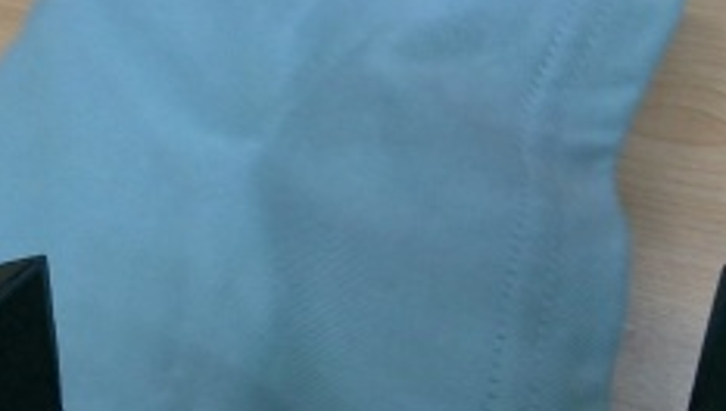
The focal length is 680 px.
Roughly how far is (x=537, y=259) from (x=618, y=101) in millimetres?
41

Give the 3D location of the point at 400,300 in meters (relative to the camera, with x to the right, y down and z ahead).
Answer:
(0.006, 0.015, 0.108)

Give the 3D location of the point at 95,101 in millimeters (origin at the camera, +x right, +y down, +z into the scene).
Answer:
(-64, -25, 159)

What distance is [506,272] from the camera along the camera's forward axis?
0.109 m

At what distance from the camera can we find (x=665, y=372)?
0.457 feet

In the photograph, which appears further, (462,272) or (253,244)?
(253,244)

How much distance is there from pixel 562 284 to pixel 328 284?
0.037m

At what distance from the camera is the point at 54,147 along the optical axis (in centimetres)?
15.6

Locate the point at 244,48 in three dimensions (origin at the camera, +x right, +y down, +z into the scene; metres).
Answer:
(-0.027, -0.035, 0.154)

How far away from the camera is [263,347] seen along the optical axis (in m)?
0.119

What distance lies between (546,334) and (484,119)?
4.2 centimetres

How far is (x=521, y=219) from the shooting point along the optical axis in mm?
114

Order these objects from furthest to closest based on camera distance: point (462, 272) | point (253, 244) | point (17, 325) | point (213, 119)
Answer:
1. point (213, 119)
2. point (253, 244)
3. point (462, 272)
4. point (17, 325)

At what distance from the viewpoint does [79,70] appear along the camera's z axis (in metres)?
0.164

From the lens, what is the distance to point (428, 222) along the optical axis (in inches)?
4.52

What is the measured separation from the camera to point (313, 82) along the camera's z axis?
0.142m

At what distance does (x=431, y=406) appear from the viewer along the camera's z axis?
9.9cm

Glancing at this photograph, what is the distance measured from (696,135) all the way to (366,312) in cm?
10.2

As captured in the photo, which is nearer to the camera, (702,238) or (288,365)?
(288,365)

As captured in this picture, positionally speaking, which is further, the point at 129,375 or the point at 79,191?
the point at 79,191

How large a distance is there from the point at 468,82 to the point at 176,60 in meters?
0.071

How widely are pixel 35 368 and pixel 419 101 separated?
80mm

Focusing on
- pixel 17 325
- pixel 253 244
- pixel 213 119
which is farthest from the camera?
pixel 213 119
